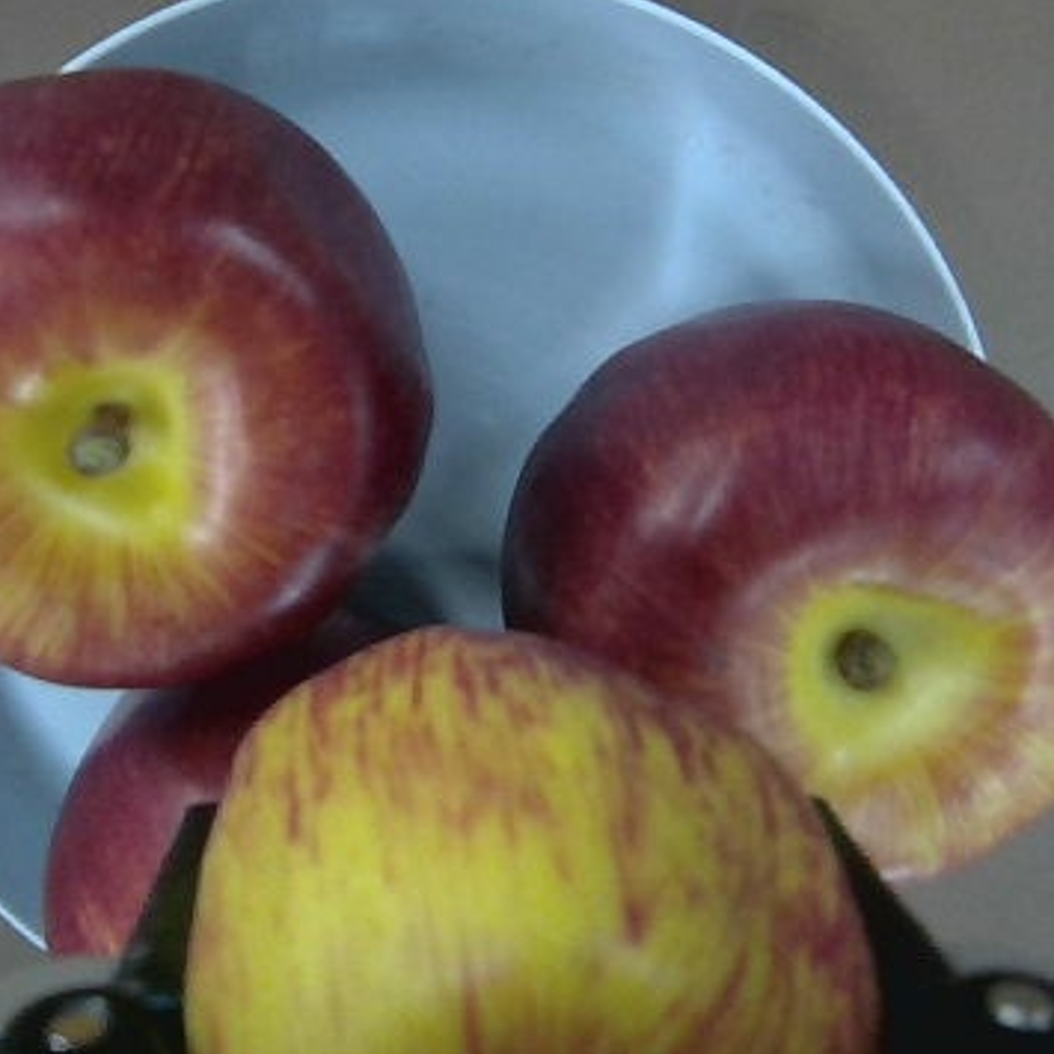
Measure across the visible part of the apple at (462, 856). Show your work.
True size ~ 5.7 cm
Edge pixels: (206, 856), (838, 856)
Size in pixels = 838 - 206 = 632 px
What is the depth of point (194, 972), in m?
0.119
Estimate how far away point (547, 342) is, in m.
0.219
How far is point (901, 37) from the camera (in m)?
0.214
